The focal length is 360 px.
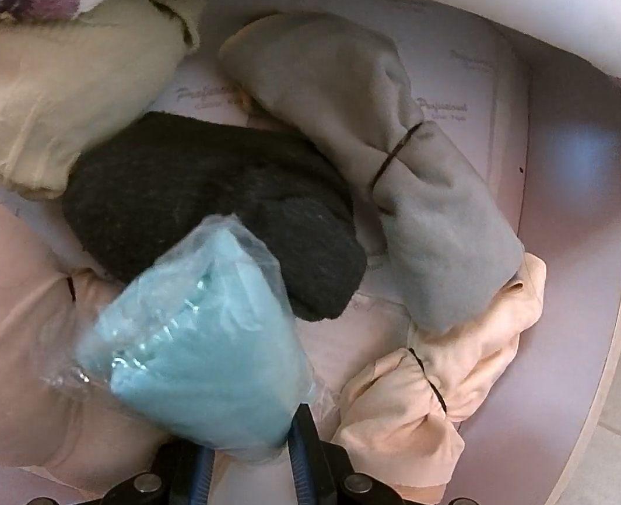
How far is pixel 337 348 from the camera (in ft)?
0.916

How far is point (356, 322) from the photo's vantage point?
0.283 meters

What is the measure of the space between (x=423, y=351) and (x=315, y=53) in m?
0.225

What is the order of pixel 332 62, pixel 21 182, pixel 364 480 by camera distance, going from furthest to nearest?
pixel 332 62 → pixel 21 182 → pixel 364 480

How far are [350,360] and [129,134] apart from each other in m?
0.234

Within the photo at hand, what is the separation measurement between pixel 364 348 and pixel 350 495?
8.76 inches

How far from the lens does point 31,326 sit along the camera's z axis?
87 mm

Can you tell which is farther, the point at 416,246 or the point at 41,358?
the point at 416,246

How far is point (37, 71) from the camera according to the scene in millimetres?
121

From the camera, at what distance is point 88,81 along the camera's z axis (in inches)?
5.72

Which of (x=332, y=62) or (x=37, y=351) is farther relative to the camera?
(x=332, y=62)

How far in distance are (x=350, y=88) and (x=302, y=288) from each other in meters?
0.130

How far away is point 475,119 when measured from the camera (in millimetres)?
324

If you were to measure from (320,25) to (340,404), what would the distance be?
0.289 meters

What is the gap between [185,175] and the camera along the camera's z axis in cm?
17.7

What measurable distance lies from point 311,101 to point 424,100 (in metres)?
0.143

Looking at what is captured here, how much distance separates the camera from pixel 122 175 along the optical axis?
0.554 feet

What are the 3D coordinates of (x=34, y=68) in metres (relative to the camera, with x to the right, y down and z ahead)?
(-0.127, -0.100, 0.120)

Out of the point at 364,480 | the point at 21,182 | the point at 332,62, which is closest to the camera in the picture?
the point at 364,480

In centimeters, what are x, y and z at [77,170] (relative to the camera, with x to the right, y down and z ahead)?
(-12.7, -5.2, 16.6)

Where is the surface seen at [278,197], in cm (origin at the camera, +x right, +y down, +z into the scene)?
(-1.7, -3.0, 19.1)

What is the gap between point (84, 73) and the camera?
0.141 metres

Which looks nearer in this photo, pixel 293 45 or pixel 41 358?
pixel 41 358
